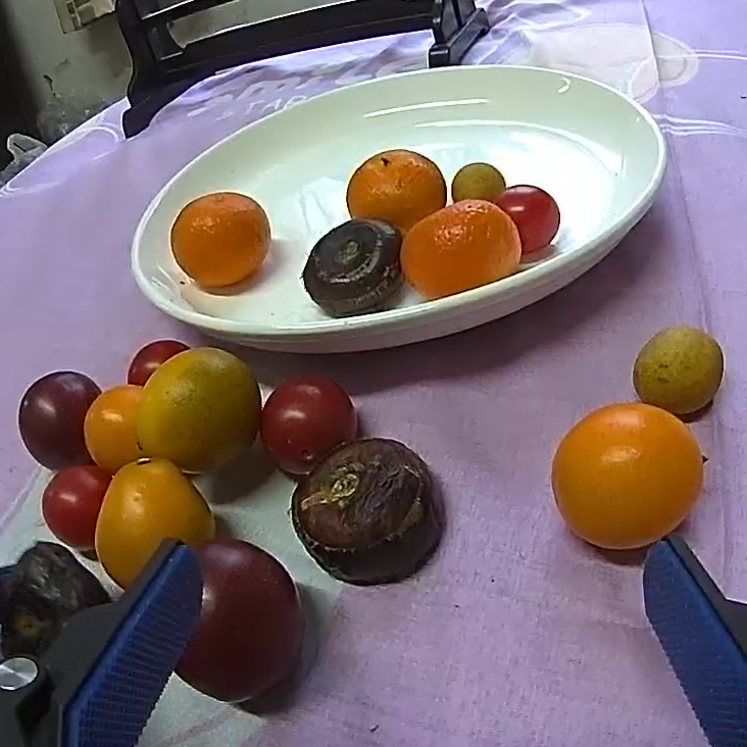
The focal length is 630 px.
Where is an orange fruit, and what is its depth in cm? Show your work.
Pixel: (628, 474)
Edges: (627, 403), (627, 549)
Span in pixels = 549 - 403 = 146 px
Real span ≈ 3.6 cm
Depth = focal length × real span / span in pixels = 630 × 3.6 / 146 = 15.5 cm
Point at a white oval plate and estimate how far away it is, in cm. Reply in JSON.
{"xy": [560, 133], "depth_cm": 31.5}
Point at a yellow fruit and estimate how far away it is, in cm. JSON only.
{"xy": [203, 400], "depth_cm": 17.7}
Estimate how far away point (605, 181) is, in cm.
27.5
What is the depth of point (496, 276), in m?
0.212
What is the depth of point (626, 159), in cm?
27.2
